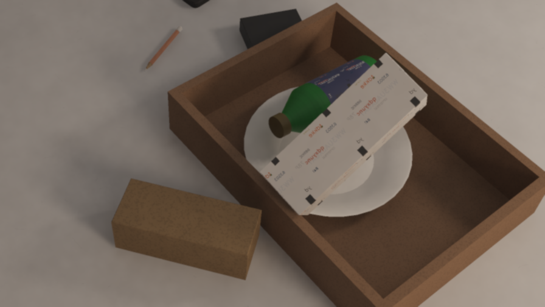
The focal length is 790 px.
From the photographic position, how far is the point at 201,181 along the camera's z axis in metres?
1.027

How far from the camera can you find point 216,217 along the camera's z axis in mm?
925

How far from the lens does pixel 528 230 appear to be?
3.328ft

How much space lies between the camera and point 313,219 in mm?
999

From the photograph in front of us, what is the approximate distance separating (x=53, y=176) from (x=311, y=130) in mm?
350

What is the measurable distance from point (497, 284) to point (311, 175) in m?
0.274

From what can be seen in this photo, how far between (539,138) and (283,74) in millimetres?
377

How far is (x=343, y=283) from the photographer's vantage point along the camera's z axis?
882 millimetres

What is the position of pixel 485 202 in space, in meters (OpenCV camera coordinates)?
(0.280, 0.064, 1.034)

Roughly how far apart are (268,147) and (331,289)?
22.8cm

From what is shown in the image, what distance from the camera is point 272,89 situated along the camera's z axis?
1133mm

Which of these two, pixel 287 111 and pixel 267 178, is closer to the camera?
pixel 267 178

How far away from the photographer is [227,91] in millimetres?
1089

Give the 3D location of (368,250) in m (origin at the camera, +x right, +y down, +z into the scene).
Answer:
(0.120, 0.120, 0.975)

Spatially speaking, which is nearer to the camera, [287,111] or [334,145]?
[334,145]

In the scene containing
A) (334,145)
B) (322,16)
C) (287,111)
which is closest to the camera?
(334,145)

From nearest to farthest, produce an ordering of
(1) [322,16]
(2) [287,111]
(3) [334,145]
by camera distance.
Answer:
(3) [334,145]
(2) [287,111]
(1) [322,16]

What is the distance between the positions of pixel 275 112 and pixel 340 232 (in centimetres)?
20.1

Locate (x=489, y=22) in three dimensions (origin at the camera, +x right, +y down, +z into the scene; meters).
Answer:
(0.349, -0.210, 1.260)

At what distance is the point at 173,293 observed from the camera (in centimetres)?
92.4

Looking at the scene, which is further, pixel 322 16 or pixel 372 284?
pixel 322 16

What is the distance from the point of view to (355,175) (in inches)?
41.03

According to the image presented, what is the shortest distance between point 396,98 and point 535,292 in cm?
30.1
